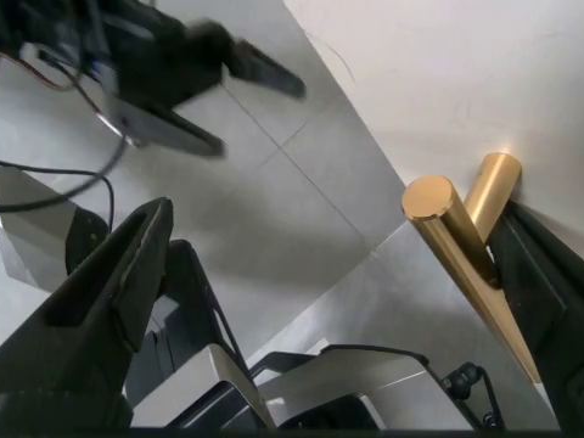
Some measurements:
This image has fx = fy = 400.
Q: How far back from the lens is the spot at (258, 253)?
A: Estimated at 80.0 cm.
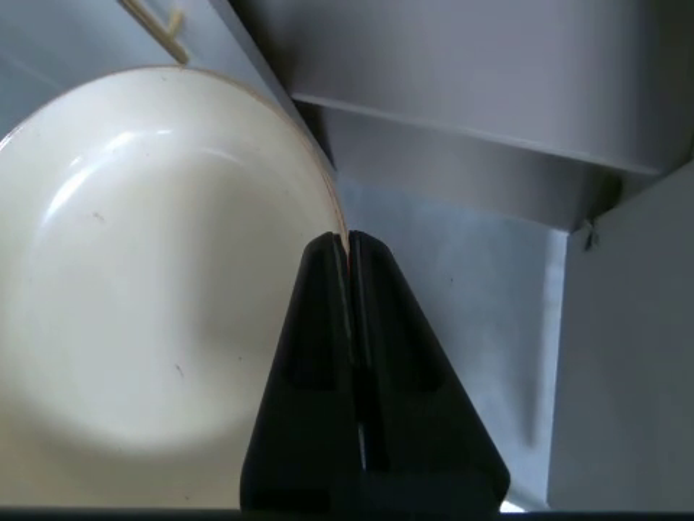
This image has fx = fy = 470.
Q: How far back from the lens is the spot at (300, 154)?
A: Estimated at 15.5 cm.
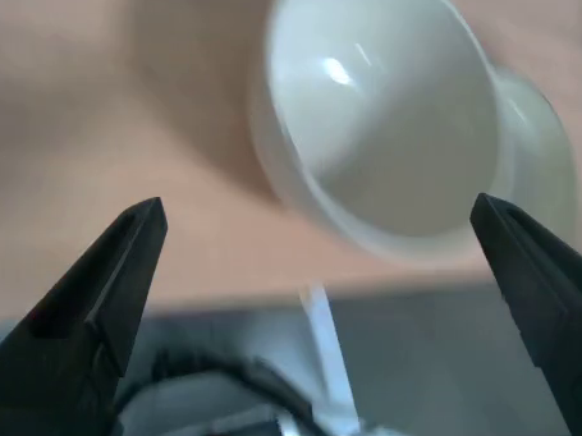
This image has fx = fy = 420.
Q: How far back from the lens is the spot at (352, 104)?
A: Estimated at 24.3 cm.
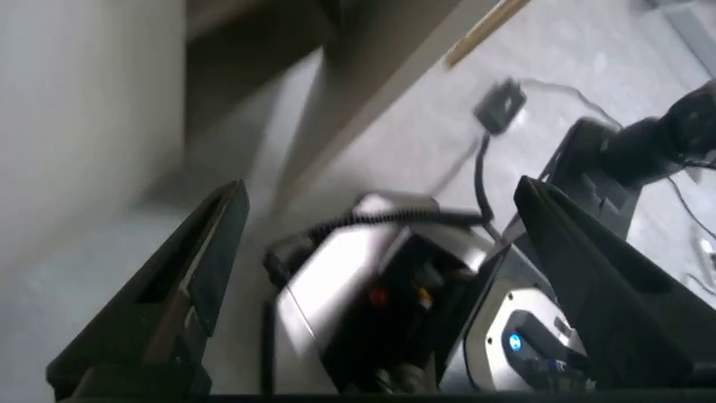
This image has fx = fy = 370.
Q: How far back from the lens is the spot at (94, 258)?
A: Estimated at 60.9 cm.
